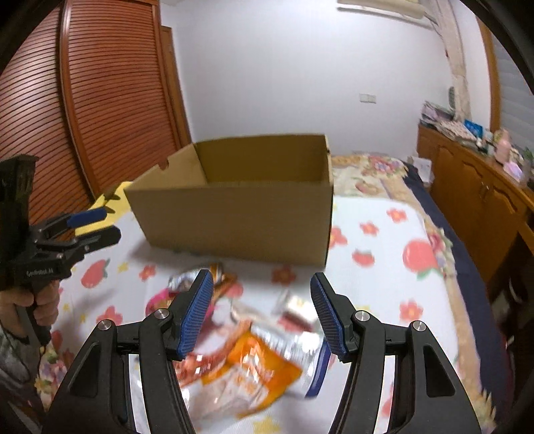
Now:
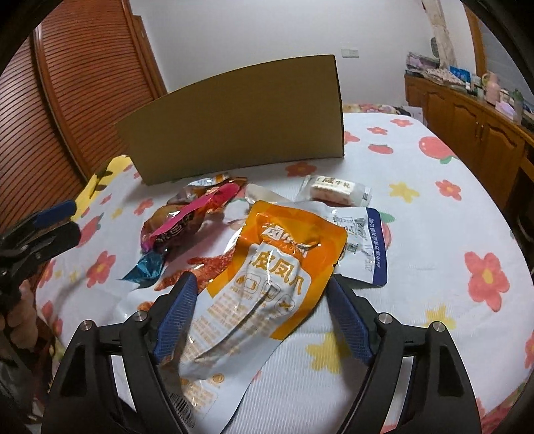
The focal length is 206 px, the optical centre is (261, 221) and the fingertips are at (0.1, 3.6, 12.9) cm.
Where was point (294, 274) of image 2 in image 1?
[254, 390]
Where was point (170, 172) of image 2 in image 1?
[173, 244]
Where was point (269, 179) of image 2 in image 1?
[255, 280]
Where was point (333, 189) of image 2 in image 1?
[301, 314]
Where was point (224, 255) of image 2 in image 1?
[211, 355]
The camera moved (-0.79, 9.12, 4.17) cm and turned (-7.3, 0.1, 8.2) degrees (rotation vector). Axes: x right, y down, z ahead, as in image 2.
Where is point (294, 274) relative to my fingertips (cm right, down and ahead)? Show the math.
In image 1: (254, 390)
Lens distortion: too large to triangulate
Estimated depth ≈ 10.4 cm
Right of the camera = (x - centre x) * depth / focal length = (294 - 261) * 10.4 / 206 = 1.7 cm
Down from the camera = (y - centre y) * depth / focal length = (274 - 221) * 10.4 / 206 = 2.7 cm
From the fingertips = (right, down, depth) - fingertips = (1.7, 2.7, 10.4) - (0.1, 3.6, 12.9) = (1.6, -0.9, -2.5) cm
If I closed now, would that point be between the fingertips? maybe
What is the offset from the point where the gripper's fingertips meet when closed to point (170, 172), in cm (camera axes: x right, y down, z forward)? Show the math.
In image 1: (173, 244)
Lens distortion: too large to triangulate
Estimated depth ≈ 27.6 cm
Right of the camera ≈ -13.4 cm
Down from the camera ≈ -7.2 cm
From the fingertips = (right, down, depth) - fingertips = (-13.4, -7.2, 27.6) - (0.1, 3.6, 12.9) = (-13.5, -10.8, 14.7) cm
If I closed now, would that point be between the fingertips? no
